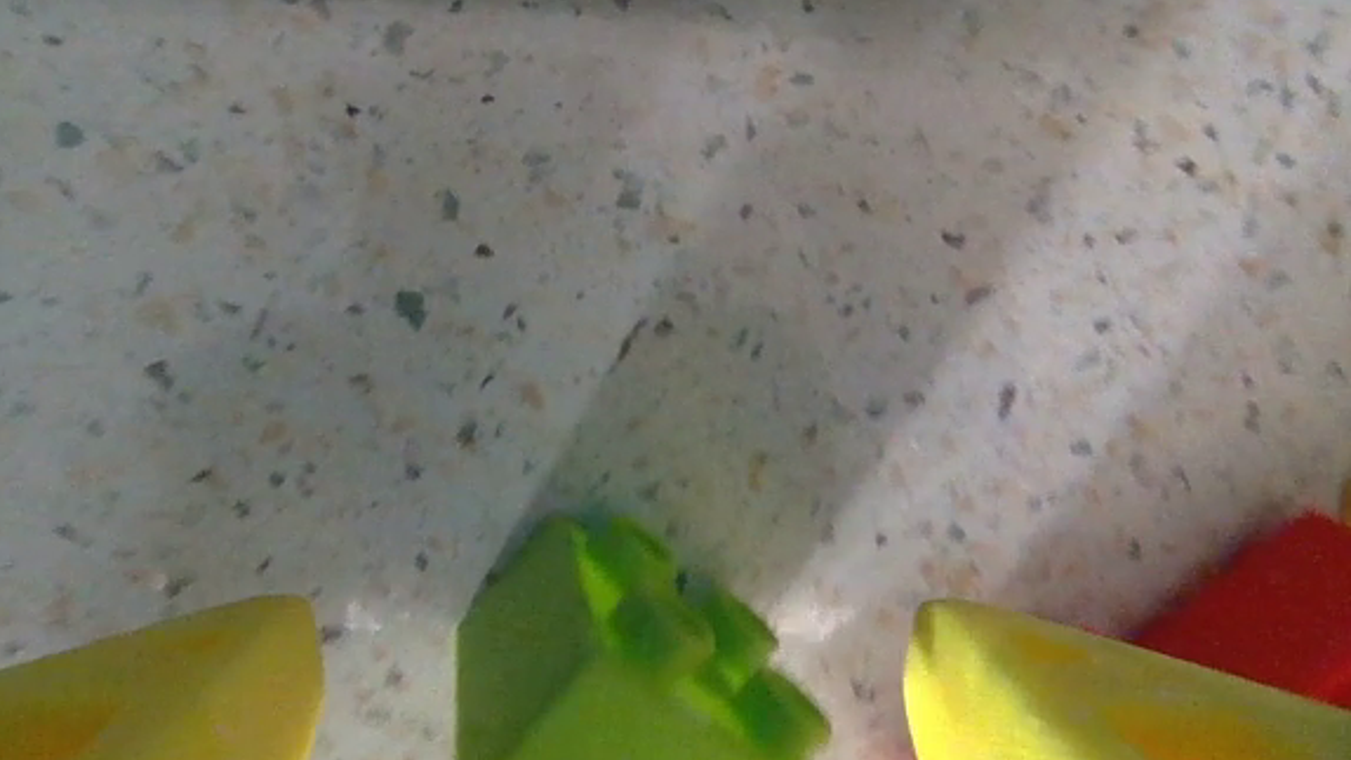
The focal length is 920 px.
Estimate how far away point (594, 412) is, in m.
0.11
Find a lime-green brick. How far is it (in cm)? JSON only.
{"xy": [631, 740], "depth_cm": 8.0}
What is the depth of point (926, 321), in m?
0.11
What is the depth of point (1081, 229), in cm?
11.0
